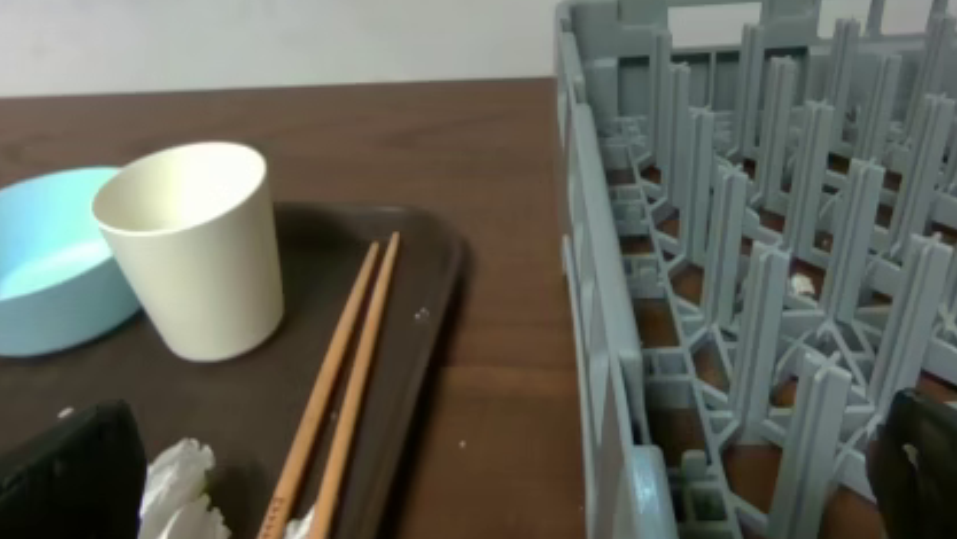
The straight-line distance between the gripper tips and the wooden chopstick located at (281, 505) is 21.0 centimetres.
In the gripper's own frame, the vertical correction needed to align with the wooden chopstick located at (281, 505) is 14.7 centimetres down.
